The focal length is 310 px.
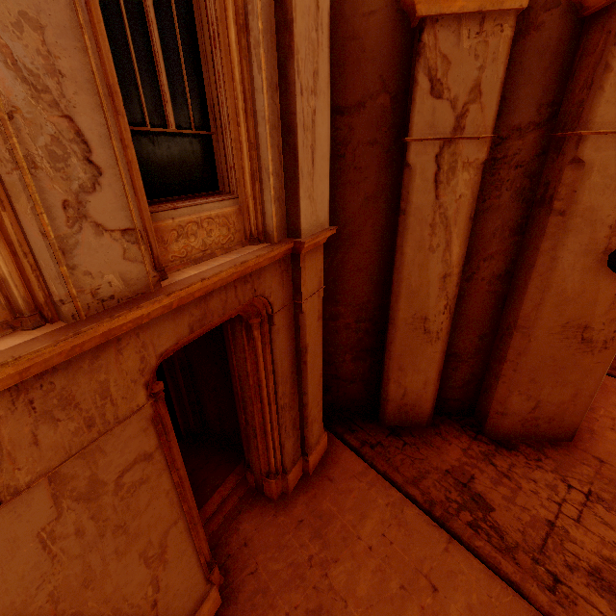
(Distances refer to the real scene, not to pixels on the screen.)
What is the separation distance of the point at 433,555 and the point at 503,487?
1990 mm

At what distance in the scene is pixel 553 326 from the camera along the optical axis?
5.39 meters

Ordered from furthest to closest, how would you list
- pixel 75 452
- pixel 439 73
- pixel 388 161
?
pixel 388 161 > pixel 439 73 > pixel 75 452

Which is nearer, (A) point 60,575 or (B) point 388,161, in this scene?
(A) point 60,575

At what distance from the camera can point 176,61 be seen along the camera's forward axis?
273 cm

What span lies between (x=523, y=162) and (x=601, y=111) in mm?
989

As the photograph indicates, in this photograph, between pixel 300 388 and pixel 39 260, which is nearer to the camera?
pixel 39 260

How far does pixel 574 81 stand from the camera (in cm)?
428

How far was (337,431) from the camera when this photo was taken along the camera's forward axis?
22.6ft

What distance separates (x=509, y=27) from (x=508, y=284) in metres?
3.81

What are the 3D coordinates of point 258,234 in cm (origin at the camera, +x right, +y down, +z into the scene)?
(-60, -88, 370)

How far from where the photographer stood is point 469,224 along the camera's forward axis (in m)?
5.01

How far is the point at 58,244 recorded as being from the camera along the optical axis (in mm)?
1865

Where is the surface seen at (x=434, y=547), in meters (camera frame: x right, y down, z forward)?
(2.00, 3.77, 4.86)

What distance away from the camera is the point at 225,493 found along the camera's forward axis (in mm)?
5562

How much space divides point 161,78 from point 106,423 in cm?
286

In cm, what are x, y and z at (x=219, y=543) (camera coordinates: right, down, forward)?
(-143, 381, 498)

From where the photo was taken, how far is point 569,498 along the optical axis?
5.48 meters

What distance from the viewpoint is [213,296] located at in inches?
121

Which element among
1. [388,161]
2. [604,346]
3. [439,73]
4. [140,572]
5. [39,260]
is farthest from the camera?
[604,346]

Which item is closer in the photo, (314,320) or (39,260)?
(39,260)

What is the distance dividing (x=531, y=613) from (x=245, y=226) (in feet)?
20.7

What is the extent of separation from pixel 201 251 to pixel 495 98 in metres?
4.45
